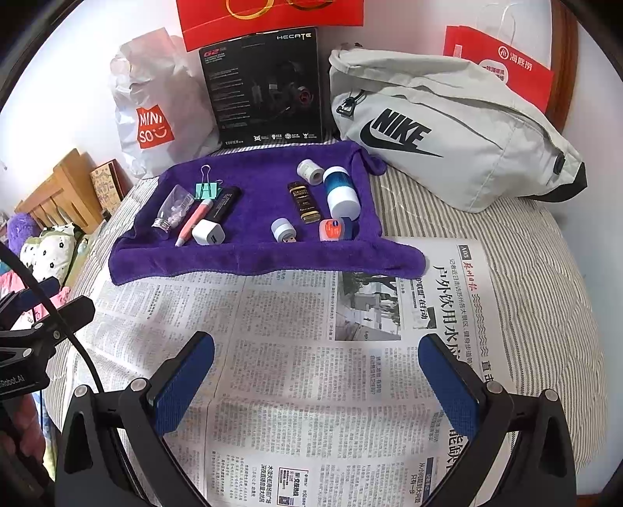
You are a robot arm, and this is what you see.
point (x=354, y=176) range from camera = 29.8 cm
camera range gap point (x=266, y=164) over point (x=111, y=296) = 11.3 cm
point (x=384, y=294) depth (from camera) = 22.9 cm
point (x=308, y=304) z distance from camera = 23.1 cm
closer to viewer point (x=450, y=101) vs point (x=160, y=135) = point (x=450, y=101)
